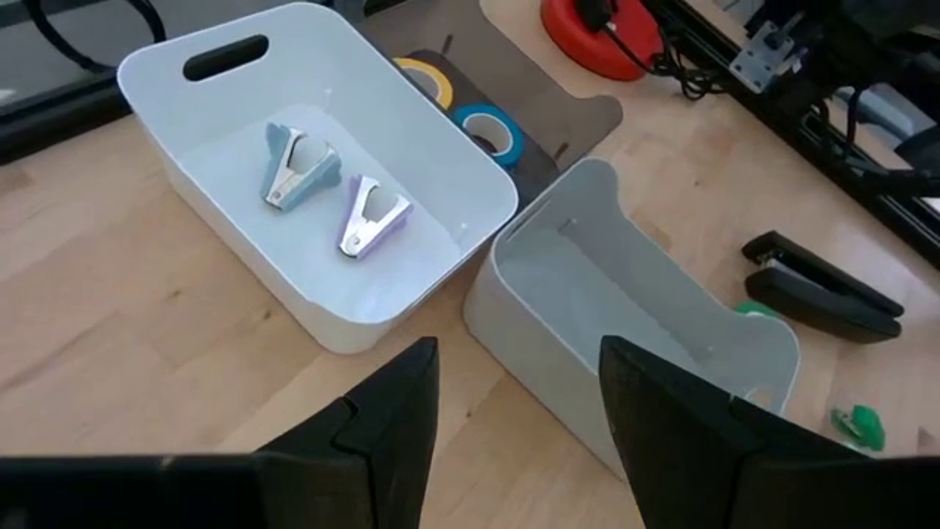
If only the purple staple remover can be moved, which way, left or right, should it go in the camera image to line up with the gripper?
right

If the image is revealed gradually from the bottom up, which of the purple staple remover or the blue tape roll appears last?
the blue tape roll

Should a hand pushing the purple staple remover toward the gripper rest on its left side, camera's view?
yes

